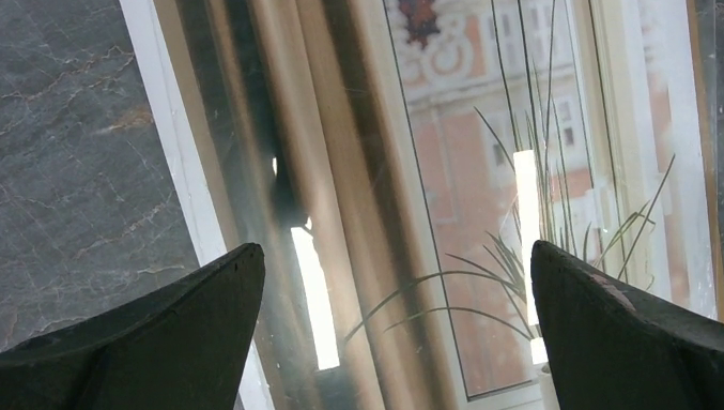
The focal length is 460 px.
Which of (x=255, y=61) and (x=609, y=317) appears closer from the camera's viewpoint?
(x=609, y=317)

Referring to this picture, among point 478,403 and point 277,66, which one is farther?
point 478,403

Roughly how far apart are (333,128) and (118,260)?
139 millimetres

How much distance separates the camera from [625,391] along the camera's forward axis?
0.083 meters

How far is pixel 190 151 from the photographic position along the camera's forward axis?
0.834ft

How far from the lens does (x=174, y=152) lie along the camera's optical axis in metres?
0.254

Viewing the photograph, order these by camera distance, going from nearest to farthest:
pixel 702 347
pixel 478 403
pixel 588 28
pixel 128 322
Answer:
pixel 702 347 → pixel 128 322 → pixel 588 28 → pixel 478 403

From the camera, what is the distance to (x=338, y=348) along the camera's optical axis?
277mm

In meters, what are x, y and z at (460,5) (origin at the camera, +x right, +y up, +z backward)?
(0.053, 0.107, -0.243)

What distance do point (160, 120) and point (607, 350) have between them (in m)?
0.235

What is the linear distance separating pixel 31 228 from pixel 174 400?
22.1cm

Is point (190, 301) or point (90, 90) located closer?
point (190, 301)

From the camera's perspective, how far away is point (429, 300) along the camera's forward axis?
0.893 ft

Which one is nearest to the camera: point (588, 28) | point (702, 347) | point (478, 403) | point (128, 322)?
point (702, 347)

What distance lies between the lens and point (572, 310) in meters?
0.108

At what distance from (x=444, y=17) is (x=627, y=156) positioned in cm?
13.5

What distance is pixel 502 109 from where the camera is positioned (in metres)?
0.253

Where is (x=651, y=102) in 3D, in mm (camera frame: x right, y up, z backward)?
(169, 60, -254)

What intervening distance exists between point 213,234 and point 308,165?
6.5 cm

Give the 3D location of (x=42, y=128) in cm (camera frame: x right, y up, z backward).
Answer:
(-16.6, 4.0, -25.2)

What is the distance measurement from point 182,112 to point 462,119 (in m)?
0.151

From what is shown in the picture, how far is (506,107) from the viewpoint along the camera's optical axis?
0.253 metres

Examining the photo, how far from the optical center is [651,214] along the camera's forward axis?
0.267 m
